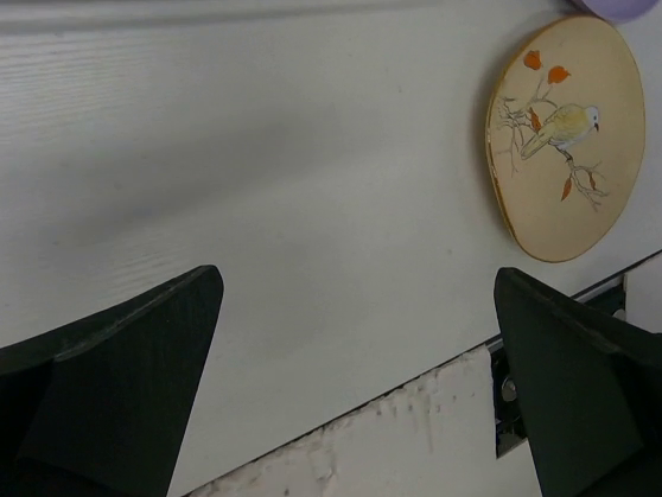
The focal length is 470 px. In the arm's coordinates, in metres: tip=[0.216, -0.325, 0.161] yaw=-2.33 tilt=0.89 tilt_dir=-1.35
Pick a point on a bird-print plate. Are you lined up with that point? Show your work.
Bird-print plate: pixel (570, 138)
Going straight down, the gripper lands at: (224, 215)
Gap right in the picture: about 0.298 m
Gap up in the picture: about 0.044 m
Picture right, in the arm's axes = (cos(yaw), sin(yaw)) = (cos(-2.33), sin(-2.33)) = (-0.688, -0.725)
Picture up, in the arm's axes = (-sin(yaw), cos(yaw)) = (0.725, -0.688)
Move = gap right * picture right + gap up * picture up = 0.298 * (-0.688, -0.725) + 0.044 * (0.725, -0.688) = (-0.173, -0.246) m
New position = tip + move = (0.216, -0.325) + (-0.173, -0.246) = (0.043, -0.571) m
Distance to move = sqrt((-0.173)^2 + (-0.246)^2) = 0.301 m
Lined up (within 0.02 m)? 0.301 >= 0.02, so no
